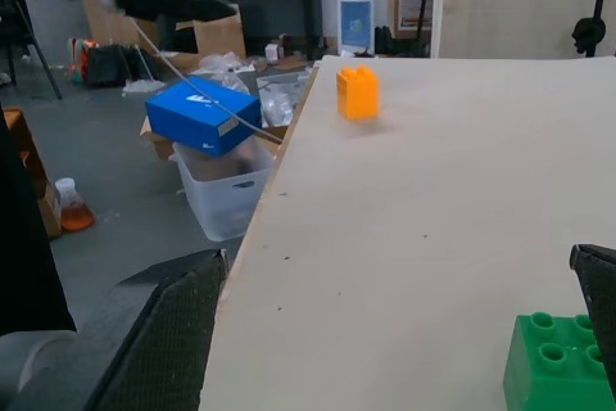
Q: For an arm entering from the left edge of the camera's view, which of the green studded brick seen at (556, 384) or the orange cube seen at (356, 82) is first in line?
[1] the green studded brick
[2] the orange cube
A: 2
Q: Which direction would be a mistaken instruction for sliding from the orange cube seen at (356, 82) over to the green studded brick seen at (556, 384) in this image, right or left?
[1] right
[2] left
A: 2
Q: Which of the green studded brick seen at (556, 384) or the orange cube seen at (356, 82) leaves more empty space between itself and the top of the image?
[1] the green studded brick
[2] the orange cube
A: 1
